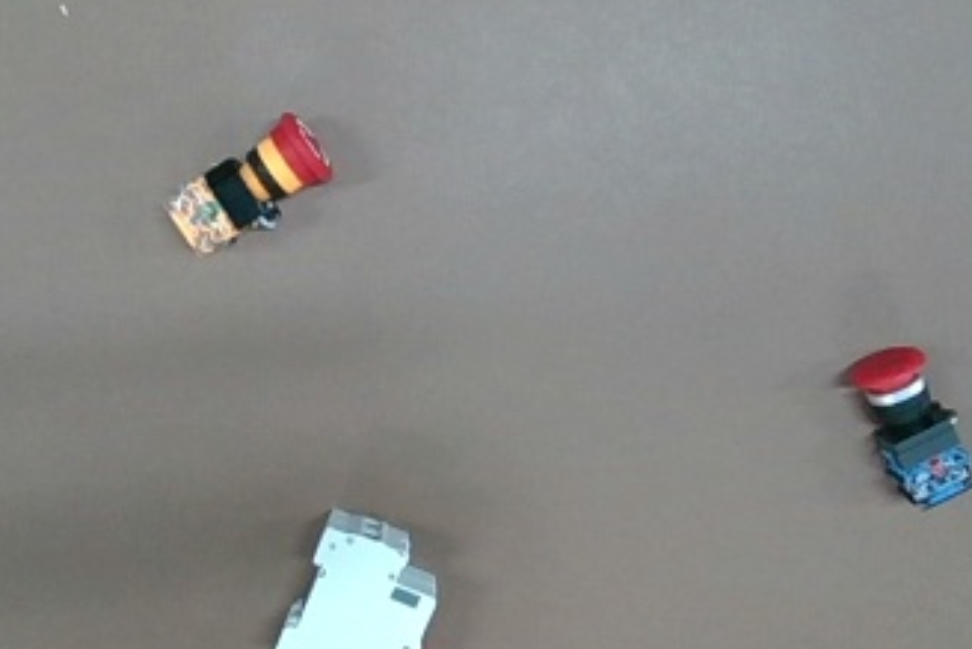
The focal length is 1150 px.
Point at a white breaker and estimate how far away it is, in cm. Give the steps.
Pixel: (371, 606)
Edges: (314, 584), (426, 630)
Apparent size = sqrt((426 - 314)**2 + (630 - 584)**2) = 121 px
Physical size ~ 6.1 cm
Distance = focal length * physical size / apparent size = 1150 * 6.1 / 121 = 58.0 cm
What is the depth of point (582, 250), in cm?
58.7
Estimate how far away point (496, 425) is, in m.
0.60
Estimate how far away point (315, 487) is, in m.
0.60
